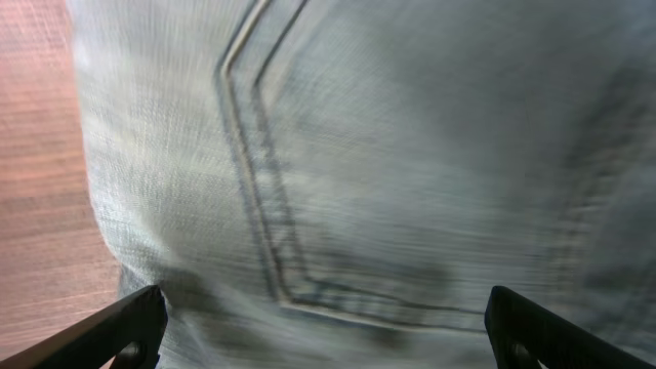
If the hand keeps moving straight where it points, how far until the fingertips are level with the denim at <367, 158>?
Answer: Approximately 1.4 in
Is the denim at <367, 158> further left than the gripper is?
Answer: No
